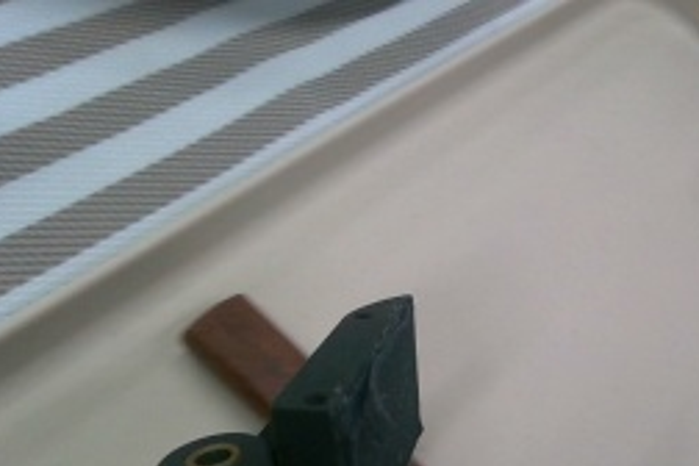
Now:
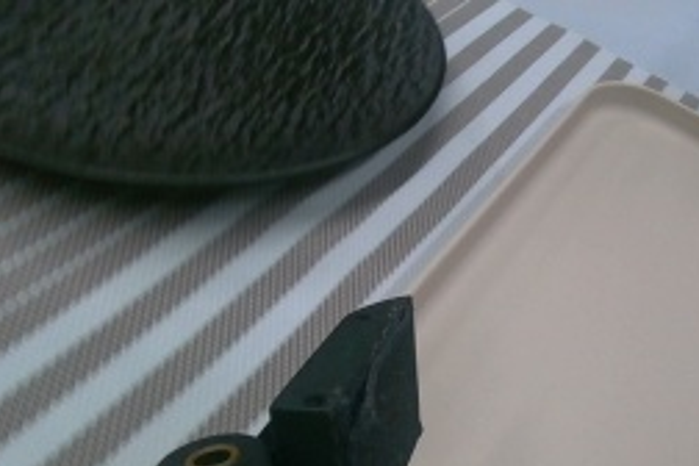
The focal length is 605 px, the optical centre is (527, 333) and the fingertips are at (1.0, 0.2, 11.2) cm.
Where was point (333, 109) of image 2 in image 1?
out of view
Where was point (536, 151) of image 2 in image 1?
[543, 14]
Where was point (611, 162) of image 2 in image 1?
[626, 57]
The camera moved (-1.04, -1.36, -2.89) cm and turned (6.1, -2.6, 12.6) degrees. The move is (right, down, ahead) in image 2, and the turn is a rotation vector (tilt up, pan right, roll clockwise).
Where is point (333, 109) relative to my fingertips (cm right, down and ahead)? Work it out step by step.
Same point in image 1: out of view, so can't triangulate
Depth ≈ 24.3 cm
Right of the camera = (x - centre x) · depth / focal length = (333 - 527) · 24.3 / 605 = -7.8 cm
Down from the camera = (y - centre y) · depth / focal length = (109 - 333) · 24.3 / 605 = -9.0 cm
From the fingertips = (right, down, depth) - fingertips = (-7.8, -9.0, 24.3) - (1.0, 0.2, 11.2) = (-8.8, -9.2, 13.1) cm
Would the fingertips close on that exact spot? no
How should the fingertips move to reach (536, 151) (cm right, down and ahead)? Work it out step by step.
Same point in image 1: (543, 14)
Lens distortion: small
With the camera's turn undone = (543, 14) rotated by (-6.1, 2.6, -12.6) degrees = (509, 93)
Shift in y = 93 - 151 = -58 px
Pixels from centre = 93 - 333 = -240 px
Depth = (focal length · move down - pixels from centre · move ahead) / shift = (605 · (-1.36) - (-240) · (-2.89)) / (-58) = (-822.8 - 693.6) / (-58) = -1516.4 / (-58) = 26.1 cm
Right of the camera = (x - centre x) · depth / focal length = (536 - 527) · 26.1 / 605 = 0.4 cm
Down from the camera = (y - centre y) · depth / focal length = (151 - 333) · 26.1 / 605 = -7.9 cm
From the fingertips = (right, down, depth) - fingertips = (0.4, -7.9, 26.1) - (1.0, 0.2, 11.2) = (-0.6, -8.1, 14.9) cm
Would the fingertips close on that exact spot? no
